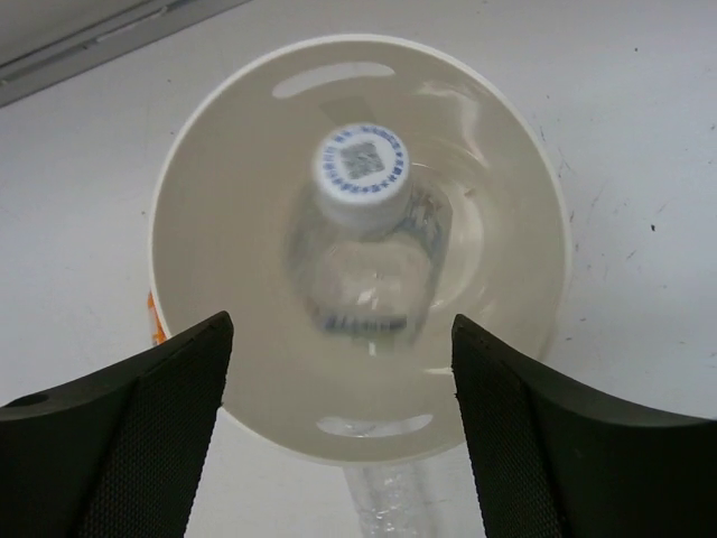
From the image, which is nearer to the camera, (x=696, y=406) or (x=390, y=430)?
(x=390, y=430)

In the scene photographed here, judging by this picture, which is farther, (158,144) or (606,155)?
(158,144)

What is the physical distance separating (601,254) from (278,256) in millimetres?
292

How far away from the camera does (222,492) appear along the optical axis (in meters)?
0.51

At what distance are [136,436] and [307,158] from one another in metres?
0.22

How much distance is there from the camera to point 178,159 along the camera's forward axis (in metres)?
0.21

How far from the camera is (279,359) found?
0.26m

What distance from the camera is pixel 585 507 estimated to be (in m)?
0.06

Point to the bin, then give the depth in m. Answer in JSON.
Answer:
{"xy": [203, 258], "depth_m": 0.237}

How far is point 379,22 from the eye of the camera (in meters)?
0.41

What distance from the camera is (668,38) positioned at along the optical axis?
0.36 meters

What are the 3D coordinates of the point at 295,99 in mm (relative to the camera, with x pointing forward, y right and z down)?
(231, -33, -93)

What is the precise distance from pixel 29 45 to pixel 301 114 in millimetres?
453

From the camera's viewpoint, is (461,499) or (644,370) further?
(461,499)

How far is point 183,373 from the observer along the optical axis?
0.11 m

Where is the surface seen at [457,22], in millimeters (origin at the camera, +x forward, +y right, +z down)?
(397, 90, -231)

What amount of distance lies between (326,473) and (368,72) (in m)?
0.41

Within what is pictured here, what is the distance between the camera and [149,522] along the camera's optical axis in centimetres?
9.4
